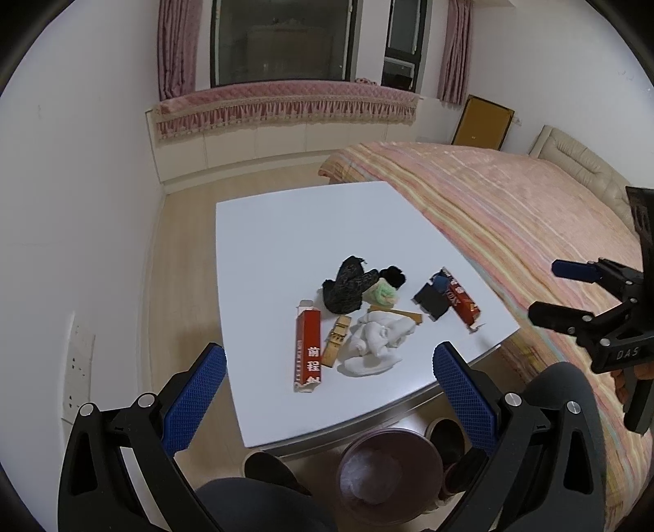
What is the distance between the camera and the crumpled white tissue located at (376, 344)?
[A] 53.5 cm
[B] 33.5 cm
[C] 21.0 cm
[C]
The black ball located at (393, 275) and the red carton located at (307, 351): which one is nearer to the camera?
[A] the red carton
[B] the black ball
[A]
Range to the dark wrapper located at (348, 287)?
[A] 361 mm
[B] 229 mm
[B]
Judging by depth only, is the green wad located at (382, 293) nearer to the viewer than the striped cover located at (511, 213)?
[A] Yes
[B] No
[A]
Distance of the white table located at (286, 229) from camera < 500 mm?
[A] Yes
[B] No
[A]
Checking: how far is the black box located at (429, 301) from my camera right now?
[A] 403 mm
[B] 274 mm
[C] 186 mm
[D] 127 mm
[B]
